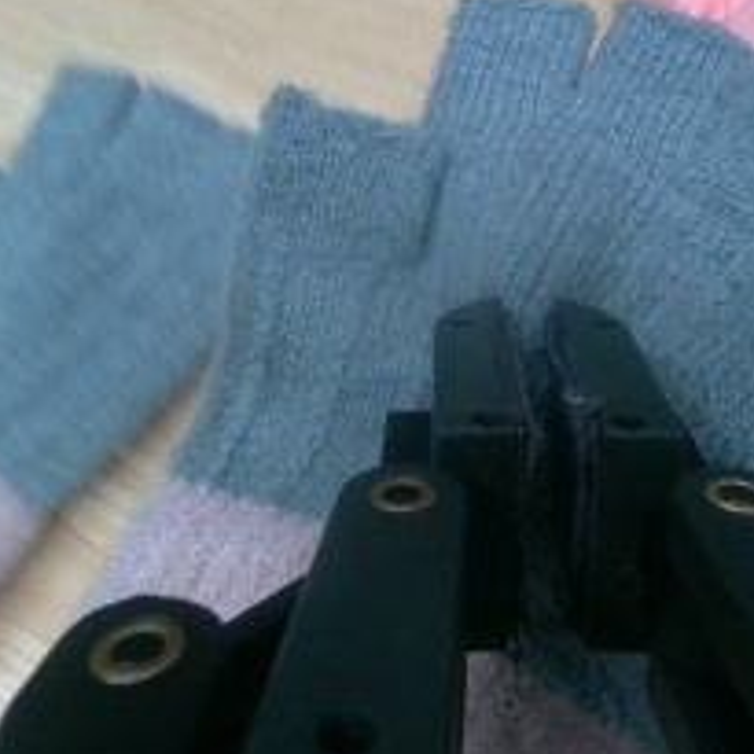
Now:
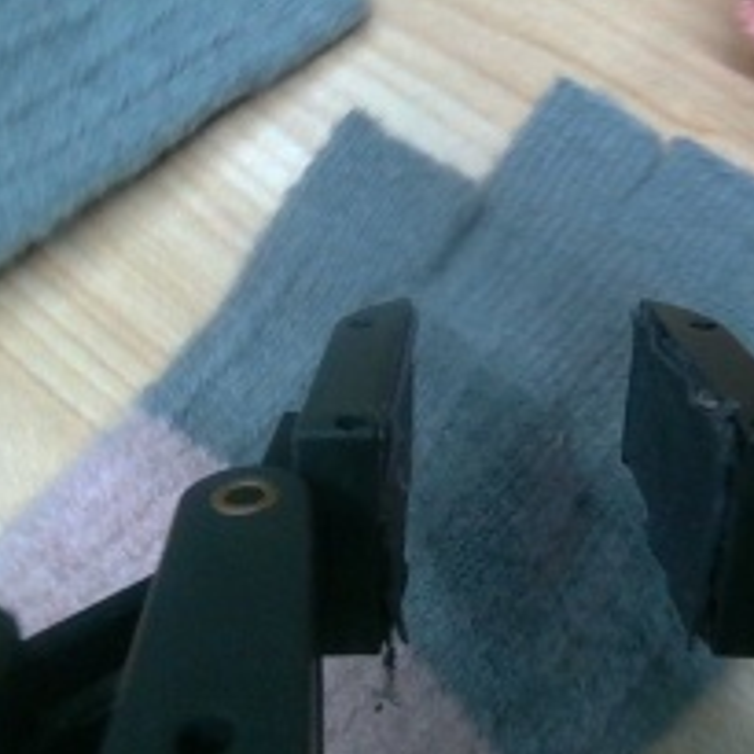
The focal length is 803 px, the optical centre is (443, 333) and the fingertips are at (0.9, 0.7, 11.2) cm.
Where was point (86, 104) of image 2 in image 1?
[139, 333]
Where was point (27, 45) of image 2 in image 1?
[81, 289]
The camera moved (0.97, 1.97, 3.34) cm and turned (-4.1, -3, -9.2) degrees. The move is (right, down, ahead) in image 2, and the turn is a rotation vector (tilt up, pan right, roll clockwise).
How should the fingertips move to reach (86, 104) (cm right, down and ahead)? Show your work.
Match in image 1: (139, 333)
Lens distortion: small
With the camera's turn undone = (139, 333) rotated by (4.1, 3, 9.2) degrees = (193, 232)
Parallax in y = 232 − 104 = 128 px
Pixels from centre = 232 − 333 = -101 px
Depth = (focal length × move down − pixels from centre × move ahead) ÷ parallax = (803 × 1.97 − (-101) × 3.34) ÷ 128 = (1581.91 − (-337.34)) ÷ 128 = 1919.25 ÷ 128 = 15.0 cm
Right of the camera = (x − centre x) × depth ÷ focal length = (86 − 443) × 15.0 ÷ 803 = -6.7 cm
Down from the camera = (y − centre y) × depth ÷ focal length = (104 − 333) × 15.0 ÷ 803 = -4.3 cm
Offset = (right, down, depth) − fingertips = (-6.7, -4.3, 15.0) − (0.9, 0.7, 11.2) = (-7.6, -5.0, 3.8) cm
Would the fingertips close on that exact spot? no
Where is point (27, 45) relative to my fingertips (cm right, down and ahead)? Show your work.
Match in image 1: (81, 289)
Lens distortion: small
With the camera's turn undone = (81, 289) rotated by (4.1, 3, 9.2) degrees = (143, 179)
Parallax in y = 179 − 45 = 134 px
Pixels from centre = 179 − 333 = -154 px
Depth = (focal length × move down − pixels from centre × move ahead) ÷ parallax = (803 × 1.97 − (-154) × 3.34) ÷ 134 = (1581.91 − (-514.36)) ÷ 134 = 2096.27 ÷ 134 = 15.6 cm
Right of the camera ≈ -8.2 cm
Down from the camera ≈ -5.7 cm
Offset = (right, down, depth) − fingertips = (-8.2, -5.7, 15.6) − (0.9, 0.7, 11.2) = (-9.1, -6.4, 4.4) cm
Would the fingertips close on that exact spot? no
